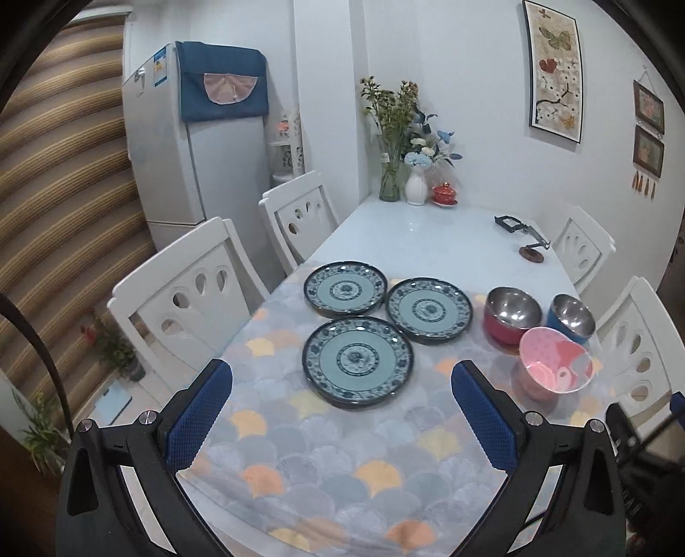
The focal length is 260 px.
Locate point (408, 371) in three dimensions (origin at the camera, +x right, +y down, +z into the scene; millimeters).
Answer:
(104, 128, 373)

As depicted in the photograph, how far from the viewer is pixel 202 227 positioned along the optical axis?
1.705ft

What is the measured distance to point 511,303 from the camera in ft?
1.42

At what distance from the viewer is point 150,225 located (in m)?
1.12

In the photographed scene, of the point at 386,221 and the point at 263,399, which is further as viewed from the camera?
the point at 386,221

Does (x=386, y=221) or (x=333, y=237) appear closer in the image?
(x=333, y=237)

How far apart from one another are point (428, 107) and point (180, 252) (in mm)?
1038

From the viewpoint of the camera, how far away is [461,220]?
0.89 metres

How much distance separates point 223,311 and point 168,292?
15.2cm

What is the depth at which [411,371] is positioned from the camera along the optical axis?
370 millimetres

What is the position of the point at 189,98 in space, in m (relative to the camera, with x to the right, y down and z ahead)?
(-0.563, -0.702, 0.674)

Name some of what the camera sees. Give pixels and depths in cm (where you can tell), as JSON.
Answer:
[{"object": "pink bowl", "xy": [555, 362], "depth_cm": 33.2}, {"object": "red steel-lined bowl", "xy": [511, 313], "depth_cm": 42.9}, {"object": "black phone stand", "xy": [533, 238]}, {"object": "red lidded cup", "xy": [444, 195], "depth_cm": 96.9}, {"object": "white table", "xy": [423, 239], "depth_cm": 76.8}, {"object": "blue steel-lined bowl", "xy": [570, 316]}]

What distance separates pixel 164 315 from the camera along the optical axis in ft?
1.46

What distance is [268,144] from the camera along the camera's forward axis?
1197 mm

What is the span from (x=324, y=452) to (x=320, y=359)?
0.516 ft

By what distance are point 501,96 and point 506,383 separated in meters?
1.06

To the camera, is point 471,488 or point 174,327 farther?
point 174,327

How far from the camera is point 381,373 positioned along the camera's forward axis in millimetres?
386
